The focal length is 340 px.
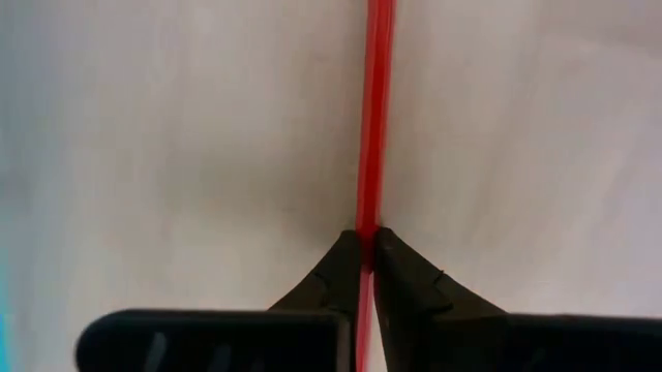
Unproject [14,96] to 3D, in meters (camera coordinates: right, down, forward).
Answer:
(-0.096, -0.028, 0.100)

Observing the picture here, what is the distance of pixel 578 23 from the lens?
93 mm

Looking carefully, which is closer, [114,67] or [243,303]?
[114,67]

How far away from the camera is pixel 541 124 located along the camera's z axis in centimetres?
10.0

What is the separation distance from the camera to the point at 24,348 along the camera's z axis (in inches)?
4.88

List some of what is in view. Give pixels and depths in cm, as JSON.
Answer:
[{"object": "pencil", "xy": [373, 114], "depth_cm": 9.7}]

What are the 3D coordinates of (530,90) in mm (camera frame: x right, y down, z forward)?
(58, -29, 98)

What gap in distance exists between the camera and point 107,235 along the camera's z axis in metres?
0.112

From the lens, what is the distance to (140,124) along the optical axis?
10.2 cm

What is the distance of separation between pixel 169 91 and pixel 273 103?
31 millimetres

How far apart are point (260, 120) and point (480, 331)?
0.082 m

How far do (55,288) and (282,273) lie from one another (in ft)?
0.267

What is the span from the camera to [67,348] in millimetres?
124

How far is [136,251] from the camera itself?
0.113m

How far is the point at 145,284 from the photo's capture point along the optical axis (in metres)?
0.116

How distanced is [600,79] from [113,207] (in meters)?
0.156
